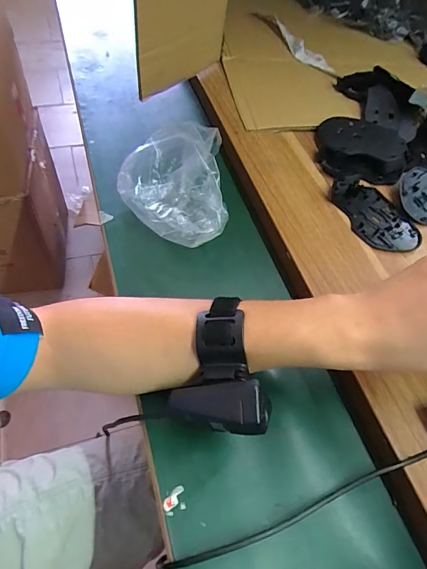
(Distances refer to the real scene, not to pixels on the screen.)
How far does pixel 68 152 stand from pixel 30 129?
55.3 cm

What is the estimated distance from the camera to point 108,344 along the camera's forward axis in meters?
0.30

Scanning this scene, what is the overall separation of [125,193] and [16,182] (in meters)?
0.56

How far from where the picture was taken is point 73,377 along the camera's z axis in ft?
1.03

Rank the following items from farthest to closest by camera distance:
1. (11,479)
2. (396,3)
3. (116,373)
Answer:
1. (396,3)
2. (11,479)
3. (116,373)

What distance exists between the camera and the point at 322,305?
281 millimetres

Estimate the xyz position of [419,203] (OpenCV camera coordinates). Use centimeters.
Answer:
(24.5, -9.7, 46.1)

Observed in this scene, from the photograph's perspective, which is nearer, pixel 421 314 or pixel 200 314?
pixel 421 314

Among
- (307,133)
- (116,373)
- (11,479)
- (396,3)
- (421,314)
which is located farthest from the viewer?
(396,3)

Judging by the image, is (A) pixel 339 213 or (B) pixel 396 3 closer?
(A) pixel 339 213

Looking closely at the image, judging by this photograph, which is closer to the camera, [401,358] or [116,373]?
[401,358]

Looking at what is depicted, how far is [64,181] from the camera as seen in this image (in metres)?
1.69

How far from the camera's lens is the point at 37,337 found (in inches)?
11.62

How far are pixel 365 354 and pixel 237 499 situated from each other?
0.15 meters

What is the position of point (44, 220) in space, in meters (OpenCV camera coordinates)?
(-0.494, -0.187, 1.132)

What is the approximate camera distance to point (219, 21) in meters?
0.62

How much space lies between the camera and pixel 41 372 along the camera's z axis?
310 mm

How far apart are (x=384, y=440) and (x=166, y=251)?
28.1 cm

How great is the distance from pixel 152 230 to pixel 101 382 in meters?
0.19

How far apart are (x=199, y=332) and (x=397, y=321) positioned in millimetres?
136

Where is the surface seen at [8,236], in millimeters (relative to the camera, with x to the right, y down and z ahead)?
(-514, -121, 970)

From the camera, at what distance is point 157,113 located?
0.56 meters

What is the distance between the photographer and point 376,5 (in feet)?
2.33
